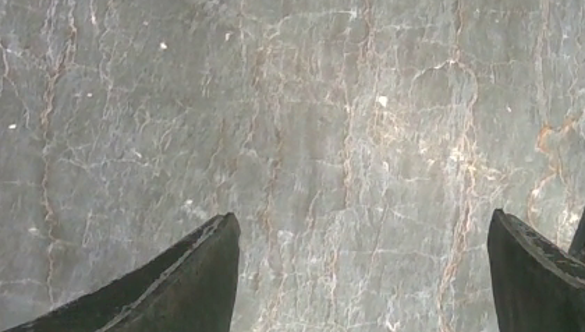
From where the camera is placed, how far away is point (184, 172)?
0.252 meters

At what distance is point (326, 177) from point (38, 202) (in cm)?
11.4

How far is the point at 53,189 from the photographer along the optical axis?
0.242 meters

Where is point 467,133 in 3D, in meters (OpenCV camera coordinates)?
(0.084, -0.016, 0.280)

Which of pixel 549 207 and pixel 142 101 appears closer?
pixel 142 101

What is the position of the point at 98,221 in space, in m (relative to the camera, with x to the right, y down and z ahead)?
(-0.074, 0.021, 0.246)

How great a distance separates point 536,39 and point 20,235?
24.6 centimetres

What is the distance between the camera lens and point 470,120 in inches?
11.04

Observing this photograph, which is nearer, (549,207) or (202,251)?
(202,251)

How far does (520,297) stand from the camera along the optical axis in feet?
0.376

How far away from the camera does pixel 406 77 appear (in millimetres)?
273

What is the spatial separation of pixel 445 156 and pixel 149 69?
0.136 metres

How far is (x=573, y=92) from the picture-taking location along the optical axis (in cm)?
29.3

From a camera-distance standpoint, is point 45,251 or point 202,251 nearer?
point 202,251

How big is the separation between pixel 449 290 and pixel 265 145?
0.111 metres

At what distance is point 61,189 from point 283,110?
0.301ft

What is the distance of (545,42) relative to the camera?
0.949 ft

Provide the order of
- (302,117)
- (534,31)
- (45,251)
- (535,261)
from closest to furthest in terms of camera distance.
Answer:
(535,261) → (45,251) → (302,117) → (534,31)

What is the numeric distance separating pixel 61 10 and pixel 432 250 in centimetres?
18.6

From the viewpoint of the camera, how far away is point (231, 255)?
0.143 m

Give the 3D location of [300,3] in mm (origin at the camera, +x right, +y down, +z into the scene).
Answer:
(4, -71, 262)

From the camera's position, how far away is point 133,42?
24.7 centimetres

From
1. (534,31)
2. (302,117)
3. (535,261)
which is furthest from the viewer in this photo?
(534,31)
